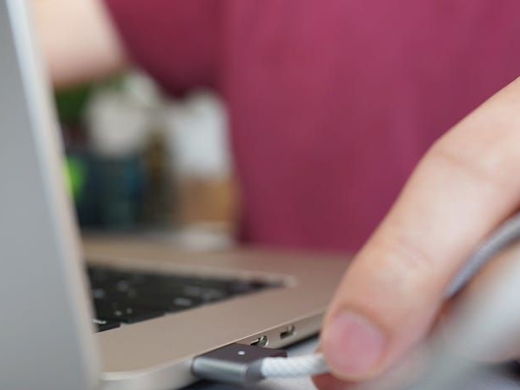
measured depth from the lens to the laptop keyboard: 16.4 in.
